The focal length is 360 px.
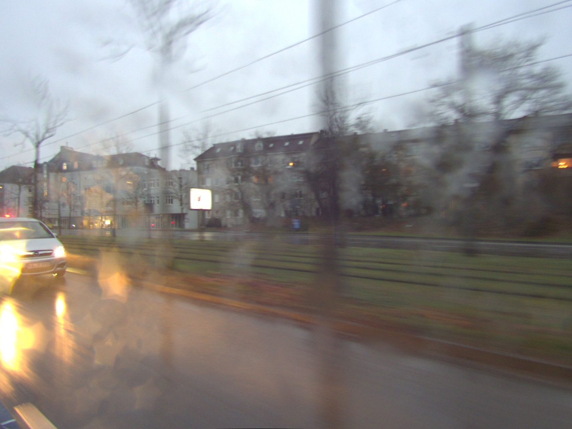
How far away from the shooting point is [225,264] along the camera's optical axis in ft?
36.6

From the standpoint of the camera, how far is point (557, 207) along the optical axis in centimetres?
2334

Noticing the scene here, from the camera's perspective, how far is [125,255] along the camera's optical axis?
1411 cm

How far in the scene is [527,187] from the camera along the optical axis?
26553 millimetres

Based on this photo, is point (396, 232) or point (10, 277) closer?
point (10, 277)

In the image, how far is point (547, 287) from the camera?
712 cm

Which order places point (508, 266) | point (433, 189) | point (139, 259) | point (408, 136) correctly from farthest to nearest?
point (408, 136) > point (433, 189) > point (139, 259) > point (508, 266)

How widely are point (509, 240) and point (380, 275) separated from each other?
15.8 metres

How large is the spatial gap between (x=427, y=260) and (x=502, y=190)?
1675cm

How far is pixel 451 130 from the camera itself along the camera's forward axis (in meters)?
24.5

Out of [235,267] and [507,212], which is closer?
[235,267]

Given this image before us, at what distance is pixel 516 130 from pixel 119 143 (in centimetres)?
2925

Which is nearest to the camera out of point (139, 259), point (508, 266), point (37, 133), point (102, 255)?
point (508, 266)

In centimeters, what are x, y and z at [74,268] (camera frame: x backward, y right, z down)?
(-986, -606, 152)

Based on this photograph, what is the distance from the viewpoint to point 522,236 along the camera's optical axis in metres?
22.1

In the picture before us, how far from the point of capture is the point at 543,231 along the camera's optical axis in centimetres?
2169

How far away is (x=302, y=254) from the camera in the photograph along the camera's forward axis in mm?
14371

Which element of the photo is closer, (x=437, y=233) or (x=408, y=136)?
(x=437, y=233)

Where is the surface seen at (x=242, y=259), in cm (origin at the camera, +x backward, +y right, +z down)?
(-1243, -153, 153)

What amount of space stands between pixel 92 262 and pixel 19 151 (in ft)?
29.8

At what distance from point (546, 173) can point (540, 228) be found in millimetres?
7896

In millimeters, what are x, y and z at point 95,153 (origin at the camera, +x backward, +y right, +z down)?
(-29349, -16257, -5067)

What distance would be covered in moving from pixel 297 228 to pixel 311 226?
1788 millimetres
